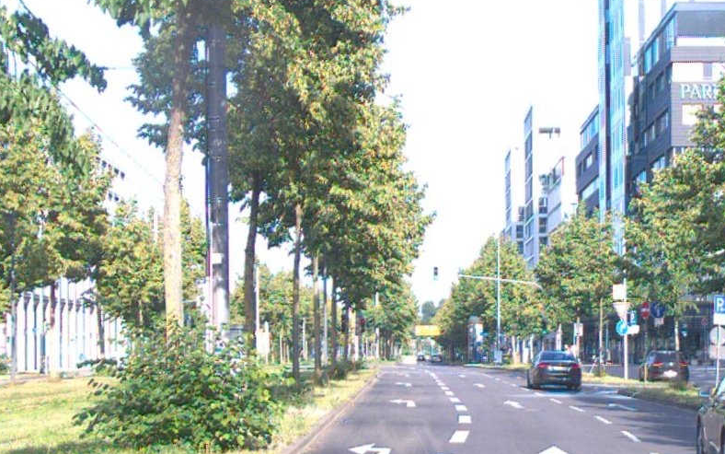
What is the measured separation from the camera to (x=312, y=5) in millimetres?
20931

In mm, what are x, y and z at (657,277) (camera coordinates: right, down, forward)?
(10093, 1630, 50313)

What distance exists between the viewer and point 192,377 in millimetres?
18246

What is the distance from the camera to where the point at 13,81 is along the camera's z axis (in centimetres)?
939

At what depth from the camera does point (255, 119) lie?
28.6 m

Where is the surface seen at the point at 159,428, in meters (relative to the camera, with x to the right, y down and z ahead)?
(-2.54, 2.41, 18.64)

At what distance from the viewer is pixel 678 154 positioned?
1508 inches

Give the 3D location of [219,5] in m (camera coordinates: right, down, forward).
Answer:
(-2.10, -3.11, 22.52)

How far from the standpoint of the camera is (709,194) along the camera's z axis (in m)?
37.4

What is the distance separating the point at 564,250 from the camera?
3084 inches

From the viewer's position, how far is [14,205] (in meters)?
49.7

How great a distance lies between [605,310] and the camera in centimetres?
7844

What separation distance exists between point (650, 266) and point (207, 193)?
89.7 ft
